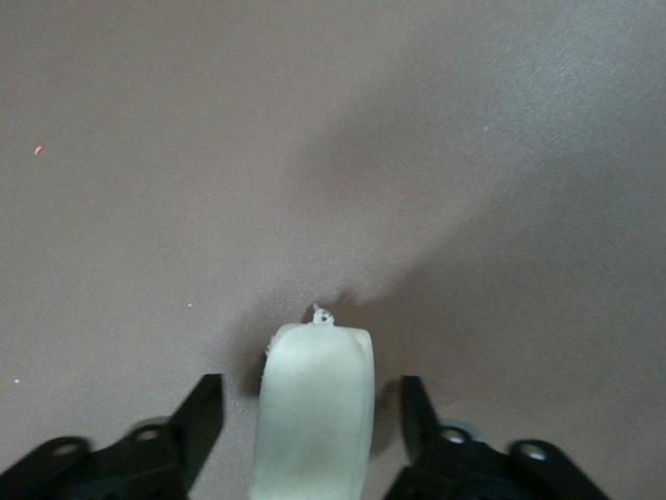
1. fingertips to the bun seen at column 315, row 410 under 3 centimetres? Yes or no?
no
